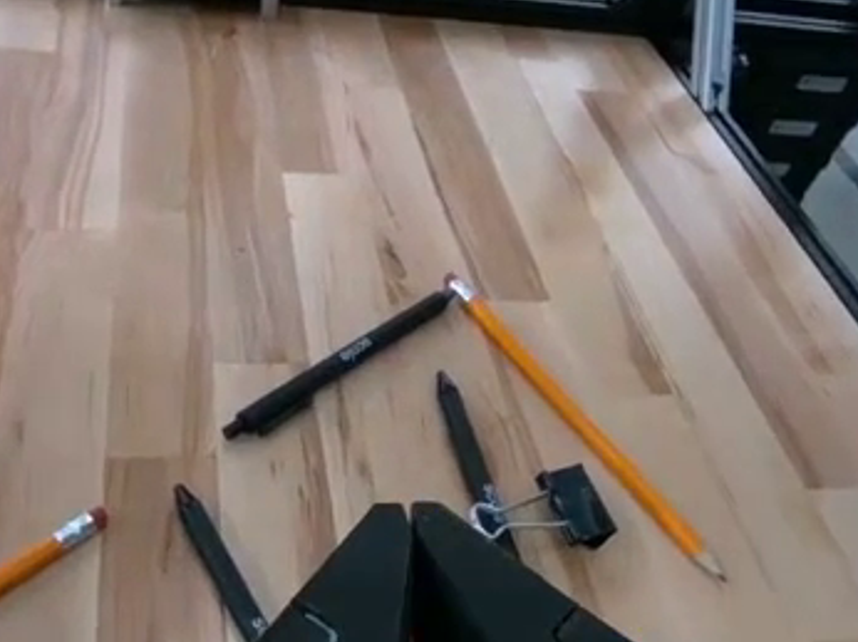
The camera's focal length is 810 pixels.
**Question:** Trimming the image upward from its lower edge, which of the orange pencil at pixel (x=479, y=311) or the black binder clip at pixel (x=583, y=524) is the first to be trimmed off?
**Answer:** the black binder clip

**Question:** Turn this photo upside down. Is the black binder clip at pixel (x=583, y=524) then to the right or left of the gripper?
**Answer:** left

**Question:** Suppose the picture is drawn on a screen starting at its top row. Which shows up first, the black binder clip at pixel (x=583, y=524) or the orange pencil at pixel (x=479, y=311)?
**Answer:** the orange pencil

